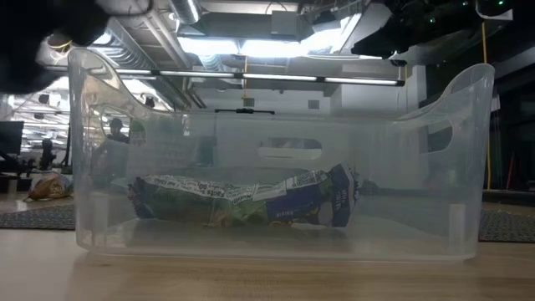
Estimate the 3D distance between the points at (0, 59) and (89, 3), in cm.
11.3
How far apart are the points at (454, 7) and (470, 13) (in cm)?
2.9
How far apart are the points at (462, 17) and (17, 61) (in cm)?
62.4
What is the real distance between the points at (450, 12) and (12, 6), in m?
0.601
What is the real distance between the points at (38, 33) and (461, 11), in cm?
60.5
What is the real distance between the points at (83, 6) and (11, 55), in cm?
9.6
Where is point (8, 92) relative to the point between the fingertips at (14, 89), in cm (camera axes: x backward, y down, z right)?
0.1, 0.2, -0.4
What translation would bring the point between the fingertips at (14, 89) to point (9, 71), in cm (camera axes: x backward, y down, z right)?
0.8, -1.3, 0.3
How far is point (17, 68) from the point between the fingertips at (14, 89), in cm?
1.8
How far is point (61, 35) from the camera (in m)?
0.300
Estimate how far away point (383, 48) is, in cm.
49.2
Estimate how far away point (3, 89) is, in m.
0.221
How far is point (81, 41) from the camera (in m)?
0.309
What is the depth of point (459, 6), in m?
0.476
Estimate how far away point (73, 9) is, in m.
0.276
